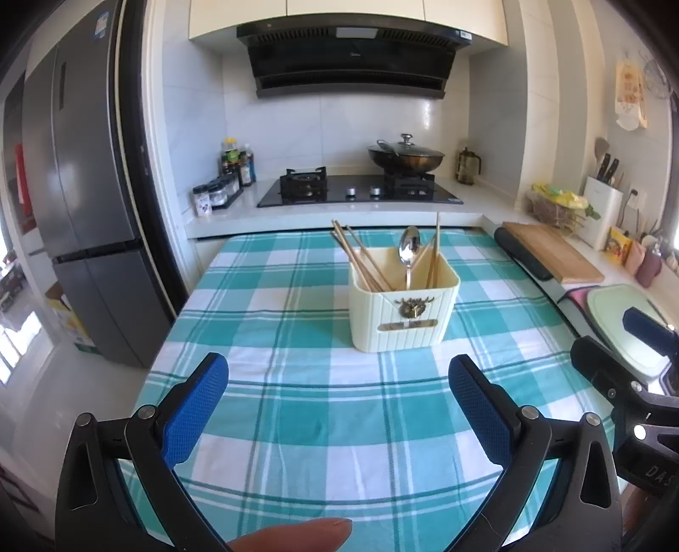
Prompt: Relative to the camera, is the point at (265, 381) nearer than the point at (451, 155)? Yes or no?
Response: Yes.

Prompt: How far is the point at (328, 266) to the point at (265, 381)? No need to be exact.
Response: 343 millimeters.

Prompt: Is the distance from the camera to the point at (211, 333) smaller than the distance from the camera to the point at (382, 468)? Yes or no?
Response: No.

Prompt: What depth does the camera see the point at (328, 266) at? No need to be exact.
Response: 644 millimeters.

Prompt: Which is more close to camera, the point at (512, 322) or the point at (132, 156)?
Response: The point at (512, 322).

